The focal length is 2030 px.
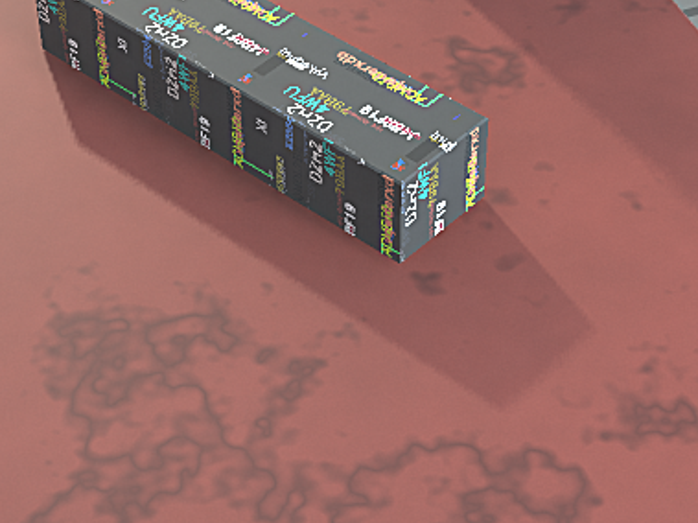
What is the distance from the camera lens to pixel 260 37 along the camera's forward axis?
0.756m

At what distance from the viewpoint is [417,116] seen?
28.44 inches

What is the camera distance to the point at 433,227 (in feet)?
2.394

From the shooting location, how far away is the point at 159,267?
72.3 cm

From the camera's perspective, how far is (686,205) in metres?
0.746

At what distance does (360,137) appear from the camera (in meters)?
0.715
